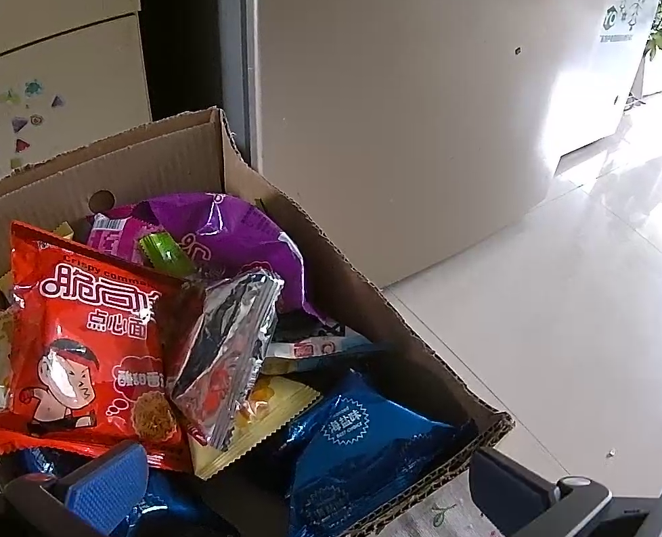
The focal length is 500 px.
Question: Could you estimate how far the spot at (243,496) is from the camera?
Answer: roughly 22.1 cm

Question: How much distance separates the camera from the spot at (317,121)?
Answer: roughly 46.1 cm

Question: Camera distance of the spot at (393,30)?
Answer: roughly 43.7 cm

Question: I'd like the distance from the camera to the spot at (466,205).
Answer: roughly 70.8 cm

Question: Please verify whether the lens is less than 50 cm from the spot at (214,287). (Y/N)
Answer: Y

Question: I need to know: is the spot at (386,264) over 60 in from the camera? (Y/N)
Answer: N

